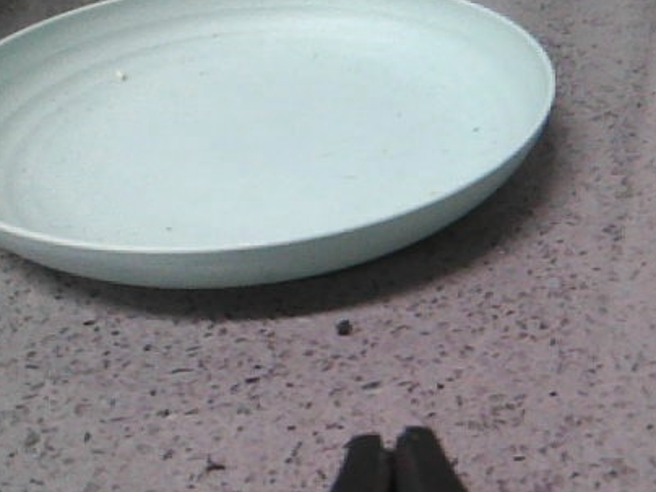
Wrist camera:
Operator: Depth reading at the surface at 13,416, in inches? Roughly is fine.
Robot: ~7 in
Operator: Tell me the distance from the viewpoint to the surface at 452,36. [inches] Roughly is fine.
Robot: ~12 in
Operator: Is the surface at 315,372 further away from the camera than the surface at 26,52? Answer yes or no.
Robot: no
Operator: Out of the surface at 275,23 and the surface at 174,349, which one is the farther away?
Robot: the surface at 275,23
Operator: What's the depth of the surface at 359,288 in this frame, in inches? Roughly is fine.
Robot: ~9 in
